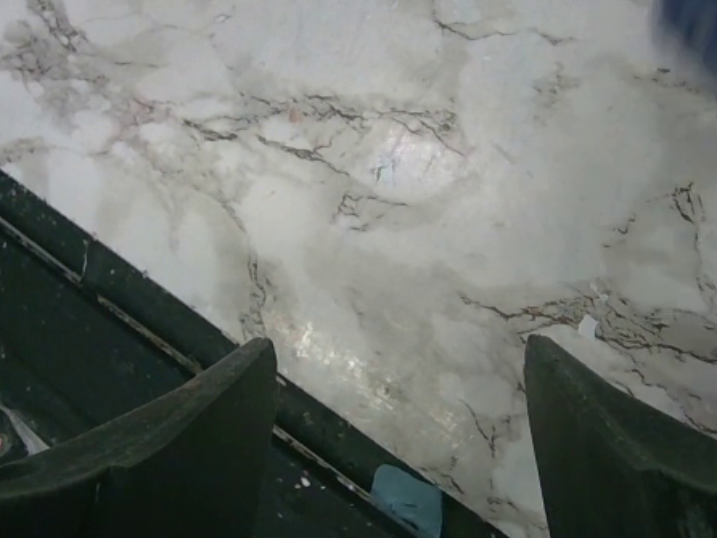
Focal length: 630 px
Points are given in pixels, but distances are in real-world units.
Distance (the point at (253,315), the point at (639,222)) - 14.9 cm
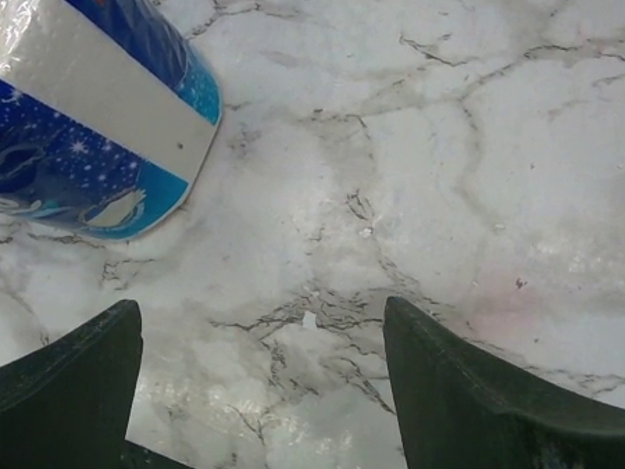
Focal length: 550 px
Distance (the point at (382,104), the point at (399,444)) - 13.5 cm
